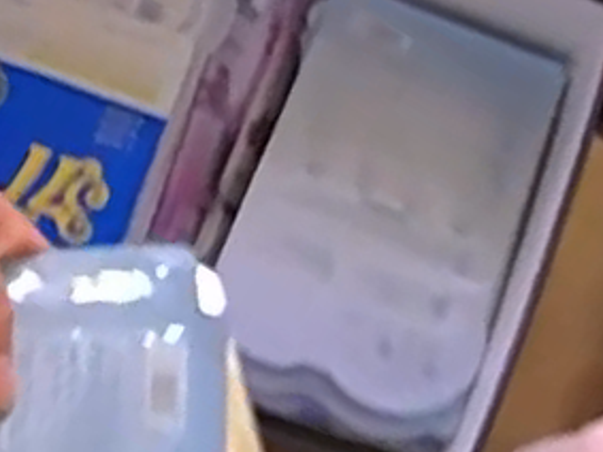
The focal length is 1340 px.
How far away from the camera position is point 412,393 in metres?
0.59

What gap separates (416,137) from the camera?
0.64m

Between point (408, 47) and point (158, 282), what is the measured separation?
25.0 centimetres

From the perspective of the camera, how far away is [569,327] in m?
0.70

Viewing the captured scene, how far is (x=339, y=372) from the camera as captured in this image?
1.940ft

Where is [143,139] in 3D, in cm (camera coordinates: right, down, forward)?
(-7.3, -4.0, 62.0)

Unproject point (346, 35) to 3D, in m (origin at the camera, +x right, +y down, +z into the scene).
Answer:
(0.022, -0.093, 0.661)

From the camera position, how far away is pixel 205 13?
642mm

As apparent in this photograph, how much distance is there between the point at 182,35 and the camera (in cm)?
63.3

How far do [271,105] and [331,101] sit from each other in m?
0.03

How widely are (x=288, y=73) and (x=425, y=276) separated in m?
0.12

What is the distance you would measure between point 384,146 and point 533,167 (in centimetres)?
7.1

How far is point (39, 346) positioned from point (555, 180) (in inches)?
11.58

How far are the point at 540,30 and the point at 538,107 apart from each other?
3.6cm

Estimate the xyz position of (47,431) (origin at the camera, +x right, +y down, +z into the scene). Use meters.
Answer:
(-0.079, 0.064, 0.414)

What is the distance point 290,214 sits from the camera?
61.1 cm

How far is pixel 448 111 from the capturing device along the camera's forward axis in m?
0.65

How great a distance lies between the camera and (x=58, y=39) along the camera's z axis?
627 millimetres
